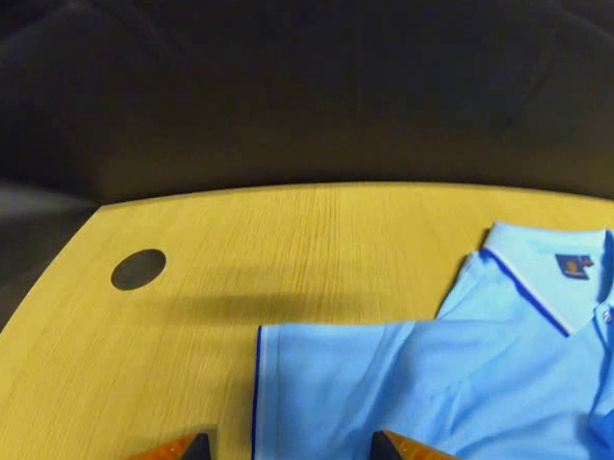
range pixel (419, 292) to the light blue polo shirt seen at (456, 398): 9.2 centimeters
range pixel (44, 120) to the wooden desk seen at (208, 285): 25.0 centimeters
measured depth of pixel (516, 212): 29.1 centimeters
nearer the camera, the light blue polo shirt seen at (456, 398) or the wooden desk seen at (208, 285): the light blue polo shirt
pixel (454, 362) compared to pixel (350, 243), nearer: pixel (454, 362)
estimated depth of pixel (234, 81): 23.6 centimeters
